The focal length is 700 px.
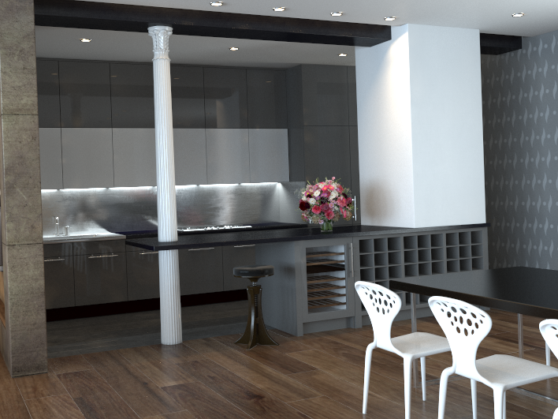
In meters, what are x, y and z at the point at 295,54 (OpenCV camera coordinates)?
(0.20, -1.88, 8.41)

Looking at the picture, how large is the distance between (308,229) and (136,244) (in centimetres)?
198

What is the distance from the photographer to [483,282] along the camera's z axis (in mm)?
4585

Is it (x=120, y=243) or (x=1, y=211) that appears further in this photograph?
(x=120, y=243)

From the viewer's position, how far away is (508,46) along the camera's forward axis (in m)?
7.99

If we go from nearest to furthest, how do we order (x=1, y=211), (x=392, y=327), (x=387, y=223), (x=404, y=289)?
1. (x=404, y=289)
2. (x=1, y=211)
3. (x=392, y=327)
4. (x=387, y=223)

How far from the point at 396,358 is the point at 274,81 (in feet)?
15.8

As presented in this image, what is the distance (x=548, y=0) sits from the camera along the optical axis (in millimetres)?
6324

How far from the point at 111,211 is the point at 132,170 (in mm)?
651

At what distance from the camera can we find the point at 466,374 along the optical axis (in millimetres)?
3466

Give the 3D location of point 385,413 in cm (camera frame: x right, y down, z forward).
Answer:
(65, 124, 429)

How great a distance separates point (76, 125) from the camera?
8193 millimetres

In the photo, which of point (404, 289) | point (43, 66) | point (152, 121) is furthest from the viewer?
point (152, 121)

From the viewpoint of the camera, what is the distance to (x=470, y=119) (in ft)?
24.3

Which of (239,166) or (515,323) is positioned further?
(239,166)

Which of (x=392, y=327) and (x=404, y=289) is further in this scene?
(x=392, y=327)

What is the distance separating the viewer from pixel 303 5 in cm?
617

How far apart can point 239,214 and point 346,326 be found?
3.11 metres

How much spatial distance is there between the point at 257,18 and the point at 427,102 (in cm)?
195

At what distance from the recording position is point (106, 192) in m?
8.73

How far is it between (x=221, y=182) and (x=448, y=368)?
5.75m

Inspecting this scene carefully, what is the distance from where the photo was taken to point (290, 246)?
6.60m

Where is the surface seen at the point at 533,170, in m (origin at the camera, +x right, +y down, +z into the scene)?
(2.91, -0.44, 8.02)
